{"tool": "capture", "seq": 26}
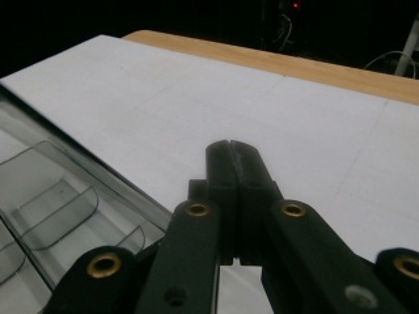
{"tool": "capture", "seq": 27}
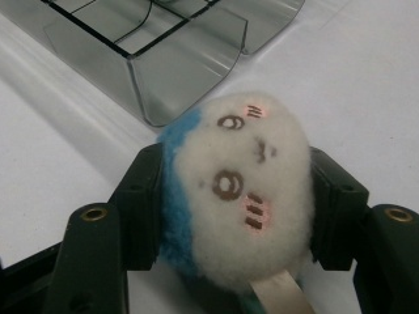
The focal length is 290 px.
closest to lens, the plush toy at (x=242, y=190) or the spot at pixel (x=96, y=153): the plush toy at (x=242, y=190)
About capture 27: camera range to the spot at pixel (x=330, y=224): 7.2 centimeters
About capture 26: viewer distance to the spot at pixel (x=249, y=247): 7.8 centimeters
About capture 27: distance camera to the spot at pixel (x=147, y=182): 7.3 centimeters
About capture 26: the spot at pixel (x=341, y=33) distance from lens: 150.0 centimeters
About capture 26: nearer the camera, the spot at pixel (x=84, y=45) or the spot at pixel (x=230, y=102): the spot at pixel (x=230, y=102)
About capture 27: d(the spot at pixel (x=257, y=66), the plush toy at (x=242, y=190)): 9.2 centimeters
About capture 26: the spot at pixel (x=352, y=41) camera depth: 146.1 centimeters
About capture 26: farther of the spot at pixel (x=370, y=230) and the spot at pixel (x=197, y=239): the spot at pixel (x=370, y=230)
